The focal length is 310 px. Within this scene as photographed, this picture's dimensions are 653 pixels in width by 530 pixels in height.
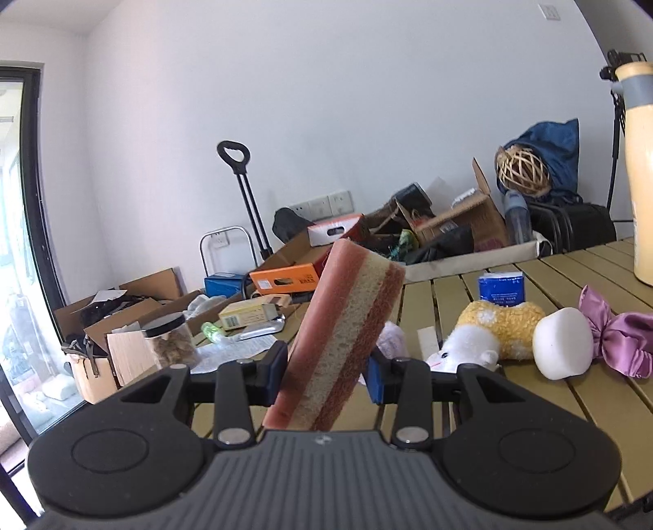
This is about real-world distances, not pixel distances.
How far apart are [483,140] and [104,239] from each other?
7.049ft

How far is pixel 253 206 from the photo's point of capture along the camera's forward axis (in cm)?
104.1

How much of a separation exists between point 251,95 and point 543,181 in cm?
120.5

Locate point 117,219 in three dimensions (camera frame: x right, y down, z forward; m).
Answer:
(-1.261, -0.325, 1.520)

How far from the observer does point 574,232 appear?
0.478 meters

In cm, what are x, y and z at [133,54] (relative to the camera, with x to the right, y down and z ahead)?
(-117.9, -134.2, 122.8)

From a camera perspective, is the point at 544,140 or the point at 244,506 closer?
the point at 244,506

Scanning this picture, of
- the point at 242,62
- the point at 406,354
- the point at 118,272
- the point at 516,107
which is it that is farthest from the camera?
the point at 118,272

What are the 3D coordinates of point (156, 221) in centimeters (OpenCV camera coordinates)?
(-90.0, -27.6, 144.0)

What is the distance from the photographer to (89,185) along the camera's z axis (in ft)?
4.913

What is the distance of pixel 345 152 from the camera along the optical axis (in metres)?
1.124

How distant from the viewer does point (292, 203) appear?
1233 mm

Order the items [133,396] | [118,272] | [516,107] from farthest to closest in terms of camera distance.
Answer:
[118,272] > [516,107] > [133,396]

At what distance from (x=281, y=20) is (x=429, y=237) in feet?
3.855

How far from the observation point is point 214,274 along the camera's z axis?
4.372ft

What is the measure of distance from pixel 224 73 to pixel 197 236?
31.79 inches

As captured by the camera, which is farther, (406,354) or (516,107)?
(516,107)

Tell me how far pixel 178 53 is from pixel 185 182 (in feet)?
2.458

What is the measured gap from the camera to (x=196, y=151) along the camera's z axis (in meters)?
1.287

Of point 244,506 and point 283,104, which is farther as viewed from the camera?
point 283,104

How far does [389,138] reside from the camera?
106.5 centimetres

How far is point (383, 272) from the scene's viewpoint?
12.1cm

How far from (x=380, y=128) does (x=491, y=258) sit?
28.35 inches
